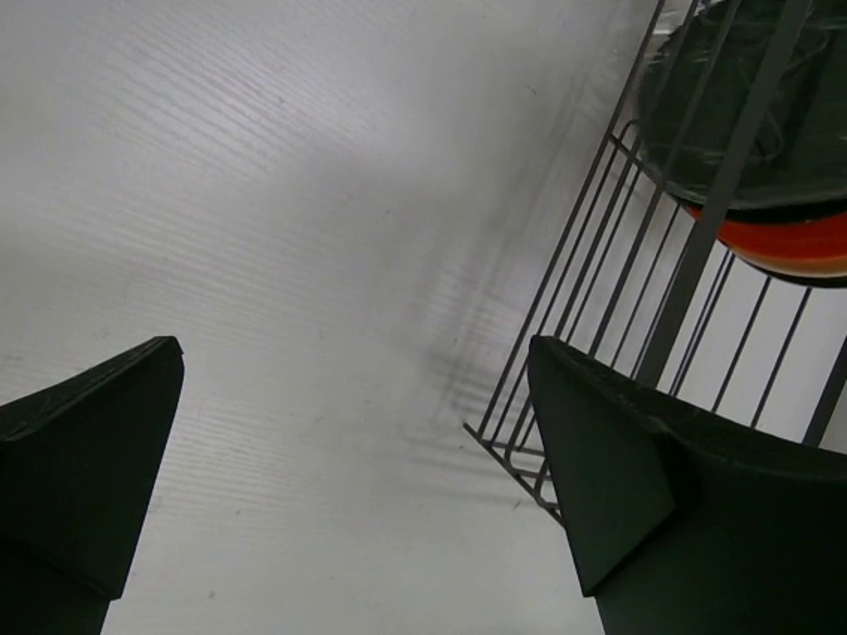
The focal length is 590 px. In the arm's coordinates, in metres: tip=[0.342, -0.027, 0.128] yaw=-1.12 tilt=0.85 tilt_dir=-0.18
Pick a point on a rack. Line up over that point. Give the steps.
Rack: at (640, 284)
Where the gripper would land: (203, 269)
Offset right in the image: about 0.317 m
Offset up in the image: about -0.052 m
Image right, in the arm's axes = (cos(yaw), sin(yaw)) = (cos(-1.12), sin(-1.12)) = (0.436, -0.900)
Image up, in the arm's axes = (-sin(yaw), cos(yaw)) = (0.900, 0.436)
Move = offset right * image right + offset up * image up = 0.317 * (0.436, -0.900) + (-0.052) * (0.900, 0.436) = (0.091, -0.308) m
New position = tip + move = (0.342, -0.027) + (0.091, -0.308) = (0.433, -0.335) m
Distance to move = sqrt(0.091^2 + (-0.308)^2) = 0.321 m
Lined up before the move (within 0.02 m)? 0.321 >= 0.02, so no
